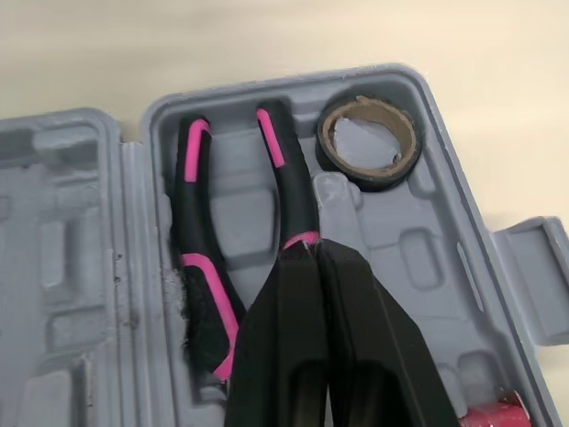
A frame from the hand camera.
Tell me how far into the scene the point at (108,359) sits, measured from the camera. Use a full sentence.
Relative to the camera, the point at (108,359) sits at a depth of 11.8 centimetres.
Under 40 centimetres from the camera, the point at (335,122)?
Yes.
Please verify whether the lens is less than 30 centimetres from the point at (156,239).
Yes.
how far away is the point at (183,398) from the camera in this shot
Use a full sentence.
The camera sees the point at (183,398) at a depth of 11.7 centimetres.
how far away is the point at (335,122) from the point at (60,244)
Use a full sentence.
The straight-line distance between the point at (60,244) and the point at (335,122) is 12.2 centimetres.
